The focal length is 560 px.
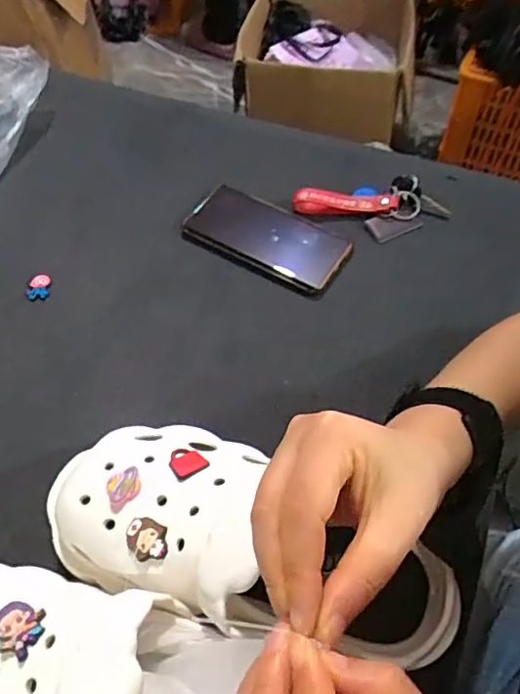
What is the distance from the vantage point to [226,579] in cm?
27.7

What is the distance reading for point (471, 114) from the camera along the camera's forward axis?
151.3 centimetres

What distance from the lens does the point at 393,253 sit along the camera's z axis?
539mm

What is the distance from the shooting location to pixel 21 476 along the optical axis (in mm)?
443

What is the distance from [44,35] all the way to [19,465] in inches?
47.75

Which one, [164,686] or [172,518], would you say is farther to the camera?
[172,518]

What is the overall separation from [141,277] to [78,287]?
61 mm

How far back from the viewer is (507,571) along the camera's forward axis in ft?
1.672

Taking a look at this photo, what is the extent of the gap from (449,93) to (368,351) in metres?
1.909

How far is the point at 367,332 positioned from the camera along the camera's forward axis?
1.587 feet

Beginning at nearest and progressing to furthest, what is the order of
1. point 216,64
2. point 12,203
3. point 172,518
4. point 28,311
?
1. point 172,518
2. point 28,311
3. point 12,203
4. point 216,64

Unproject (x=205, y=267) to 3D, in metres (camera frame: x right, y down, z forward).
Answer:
(-0.052, -0.076, 0.533)

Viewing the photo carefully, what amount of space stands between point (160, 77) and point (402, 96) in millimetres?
921

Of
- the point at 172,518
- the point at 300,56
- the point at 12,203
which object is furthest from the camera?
the point at 300,56

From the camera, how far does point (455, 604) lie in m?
0.308

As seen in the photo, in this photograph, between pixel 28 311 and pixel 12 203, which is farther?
pixel 12 203

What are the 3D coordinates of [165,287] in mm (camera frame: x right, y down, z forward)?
(-90, -56, 527)

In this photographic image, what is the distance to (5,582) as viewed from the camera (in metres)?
0.340

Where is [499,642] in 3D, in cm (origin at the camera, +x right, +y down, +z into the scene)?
(20.7, 25.5, 47.9)

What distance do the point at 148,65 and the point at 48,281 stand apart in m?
1.805

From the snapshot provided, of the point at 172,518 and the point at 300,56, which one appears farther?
the point at 300,56

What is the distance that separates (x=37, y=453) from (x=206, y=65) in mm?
2004

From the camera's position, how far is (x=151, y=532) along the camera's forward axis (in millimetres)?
329
